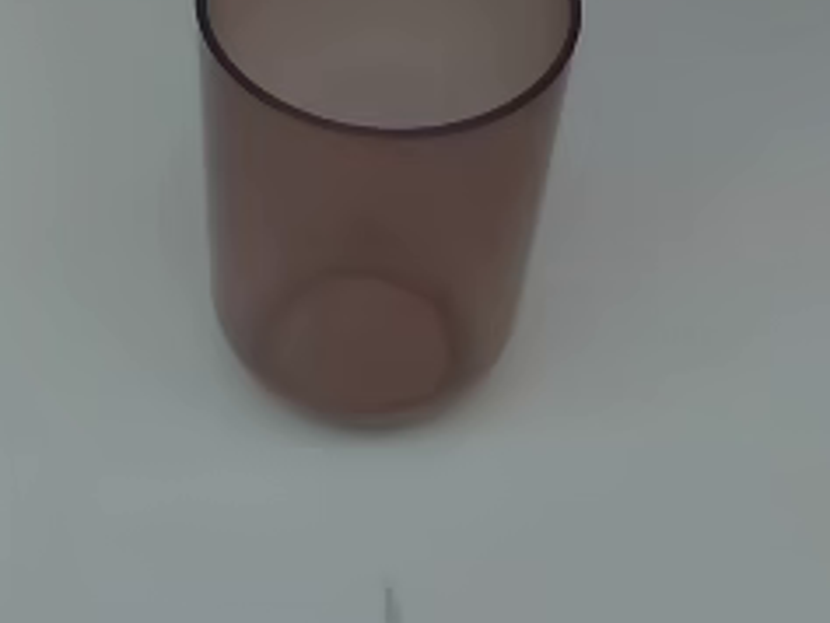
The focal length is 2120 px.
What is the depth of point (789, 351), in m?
0.453
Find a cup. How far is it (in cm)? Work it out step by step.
Pixel: (386, 15)
Edge pixels: (208, 148), (551, 148)
Span in the image = 551 - 208 = 343 px
Actual span ~ 6.1 cm
Distance from the camera = focal length * actual span / span in the image = 2120 * 6.1 / 343 = 37.7 cm
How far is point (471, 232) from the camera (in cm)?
38.1
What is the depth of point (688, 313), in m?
0.458
